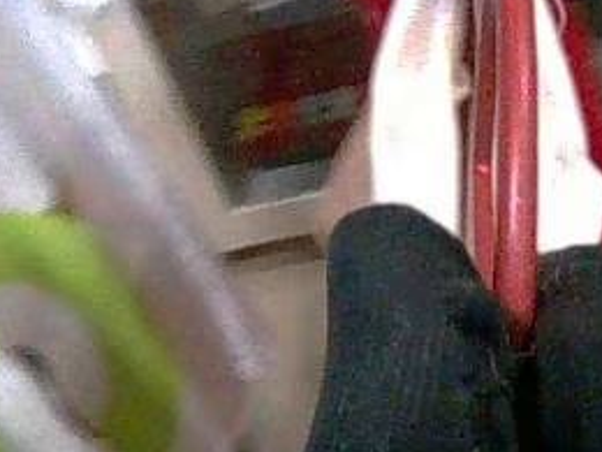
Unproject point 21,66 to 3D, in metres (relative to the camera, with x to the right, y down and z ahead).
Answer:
(-0.163, -0.095, 0.582)

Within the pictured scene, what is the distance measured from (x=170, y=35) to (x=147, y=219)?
0.385 metres

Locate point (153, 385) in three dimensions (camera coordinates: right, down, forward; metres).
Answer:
(-0.094, 0.104, 0.643)

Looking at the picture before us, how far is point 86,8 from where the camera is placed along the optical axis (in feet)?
2.021

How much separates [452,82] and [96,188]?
0.523m

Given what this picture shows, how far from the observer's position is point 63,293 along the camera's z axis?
0.577 m

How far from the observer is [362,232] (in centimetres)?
9.6

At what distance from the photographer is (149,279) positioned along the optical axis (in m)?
0.657

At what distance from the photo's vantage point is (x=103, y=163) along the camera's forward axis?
635 mm

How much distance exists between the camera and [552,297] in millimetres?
83

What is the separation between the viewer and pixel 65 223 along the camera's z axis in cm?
58.8

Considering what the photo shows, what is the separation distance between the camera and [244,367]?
29.74 inches

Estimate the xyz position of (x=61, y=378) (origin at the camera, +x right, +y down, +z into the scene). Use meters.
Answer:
(-0.134, 0.086, 0.564)

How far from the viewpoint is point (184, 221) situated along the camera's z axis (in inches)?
27.70
